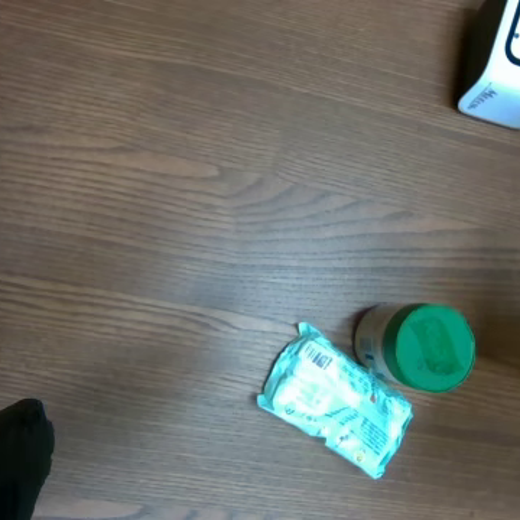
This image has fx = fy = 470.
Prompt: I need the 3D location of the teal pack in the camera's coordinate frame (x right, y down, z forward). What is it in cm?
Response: (3.7, 11.1, 38.8)

